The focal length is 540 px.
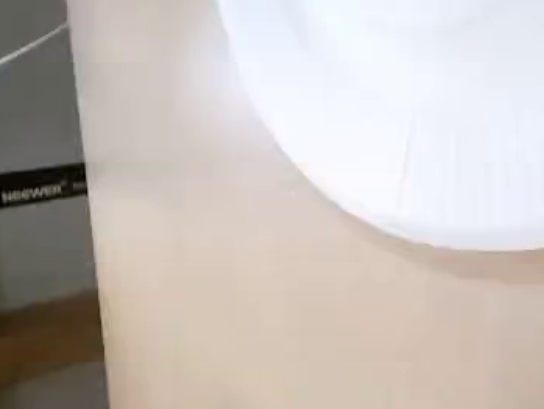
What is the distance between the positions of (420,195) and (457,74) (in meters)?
0.03

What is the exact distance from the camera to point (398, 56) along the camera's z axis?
0.14 metres

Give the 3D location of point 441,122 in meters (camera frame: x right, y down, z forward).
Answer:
(0.038, -0.018, 0.130)

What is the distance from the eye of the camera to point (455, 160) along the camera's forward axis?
12.7cm

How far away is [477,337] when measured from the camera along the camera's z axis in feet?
0.45

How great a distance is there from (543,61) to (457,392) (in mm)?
83

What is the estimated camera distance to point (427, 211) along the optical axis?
13.2cm

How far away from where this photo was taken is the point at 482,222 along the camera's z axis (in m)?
0.12

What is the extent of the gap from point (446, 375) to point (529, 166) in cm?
6.1

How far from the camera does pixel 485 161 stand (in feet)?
0.40

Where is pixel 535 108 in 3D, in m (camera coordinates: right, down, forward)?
(0.051, -0.018, 0.114)

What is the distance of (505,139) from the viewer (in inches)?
4.67

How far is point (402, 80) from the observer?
13.8cm

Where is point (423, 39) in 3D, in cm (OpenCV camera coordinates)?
(3.4, -3.8, 13.3)

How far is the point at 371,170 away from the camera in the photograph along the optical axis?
145 mm
